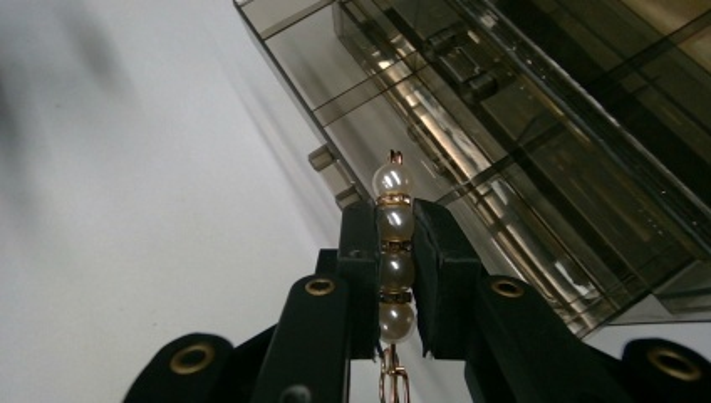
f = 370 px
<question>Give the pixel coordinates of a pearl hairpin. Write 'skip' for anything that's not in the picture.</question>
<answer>x=394, y=252</answer>
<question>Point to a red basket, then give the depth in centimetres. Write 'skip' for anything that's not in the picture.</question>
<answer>skip</answer>
